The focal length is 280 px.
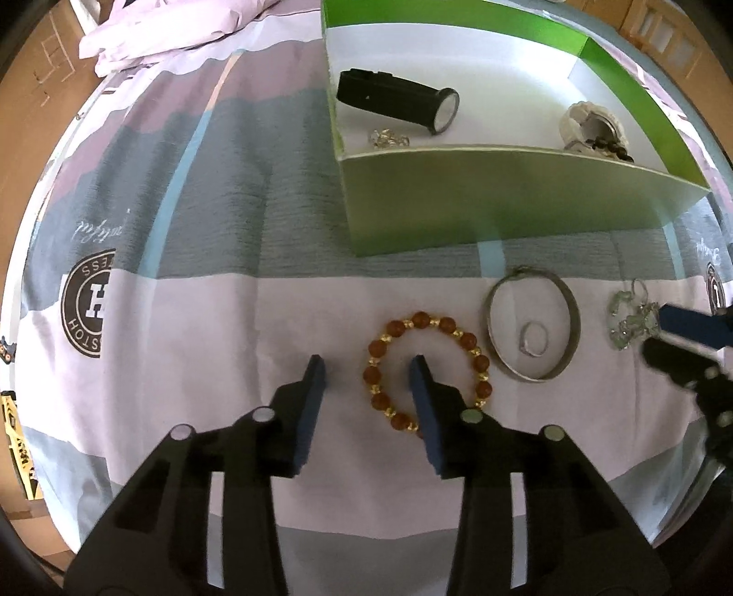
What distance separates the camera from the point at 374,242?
127 mm

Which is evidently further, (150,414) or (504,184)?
(150,414)

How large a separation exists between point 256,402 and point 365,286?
0.078 metres

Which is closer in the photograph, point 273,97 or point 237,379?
point 237,379

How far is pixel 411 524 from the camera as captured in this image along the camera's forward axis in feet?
0.337

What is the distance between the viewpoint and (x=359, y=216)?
0.337 feet

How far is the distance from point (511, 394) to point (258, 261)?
0.482 ft

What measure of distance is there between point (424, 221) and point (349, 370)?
0.242 ft

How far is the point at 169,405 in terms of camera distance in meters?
0.120

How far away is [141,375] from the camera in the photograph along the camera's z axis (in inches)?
4.86

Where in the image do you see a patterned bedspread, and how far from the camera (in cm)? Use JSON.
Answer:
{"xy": [192, 330], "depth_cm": 13.1}

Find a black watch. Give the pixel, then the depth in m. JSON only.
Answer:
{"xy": [398, 98], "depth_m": 0.132}

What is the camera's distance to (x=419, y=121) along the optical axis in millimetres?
141

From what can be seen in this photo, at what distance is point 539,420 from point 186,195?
25.4 centimetres

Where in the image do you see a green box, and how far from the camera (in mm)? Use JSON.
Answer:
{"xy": [504, 196], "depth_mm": 97}

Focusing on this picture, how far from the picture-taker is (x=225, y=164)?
160 mm

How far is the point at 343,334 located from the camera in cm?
13.0

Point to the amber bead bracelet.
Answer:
[421,320]

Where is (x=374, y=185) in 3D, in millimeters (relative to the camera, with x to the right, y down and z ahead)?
(3, -34, 85)

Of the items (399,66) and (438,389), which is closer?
(438,389)

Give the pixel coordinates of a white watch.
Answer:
(593, 123)

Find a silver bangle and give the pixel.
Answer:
(533, 323)

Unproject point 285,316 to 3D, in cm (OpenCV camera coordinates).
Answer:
(-4.0, 1.2, 13.3)
